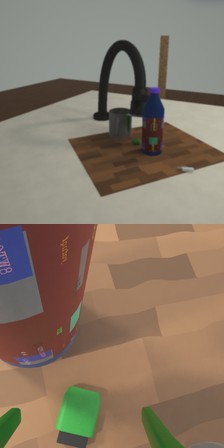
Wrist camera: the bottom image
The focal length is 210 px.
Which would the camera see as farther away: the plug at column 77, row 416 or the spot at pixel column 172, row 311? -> spot at pixel column 172, row 311
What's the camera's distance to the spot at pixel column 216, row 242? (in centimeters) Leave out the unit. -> 22.5
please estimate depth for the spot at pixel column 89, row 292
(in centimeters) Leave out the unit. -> 17.8
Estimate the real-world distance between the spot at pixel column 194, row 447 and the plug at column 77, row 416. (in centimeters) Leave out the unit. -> 7.0
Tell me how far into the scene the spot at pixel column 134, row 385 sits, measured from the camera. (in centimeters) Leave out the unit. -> 16.3
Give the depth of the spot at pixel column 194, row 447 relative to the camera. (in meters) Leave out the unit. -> 0.119
